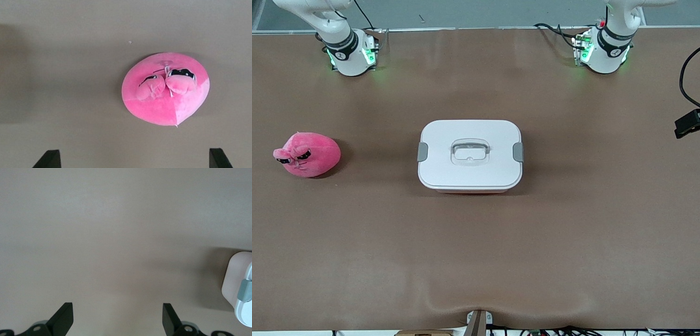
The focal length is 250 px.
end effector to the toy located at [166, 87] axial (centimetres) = 28.4
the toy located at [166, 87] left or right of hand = right
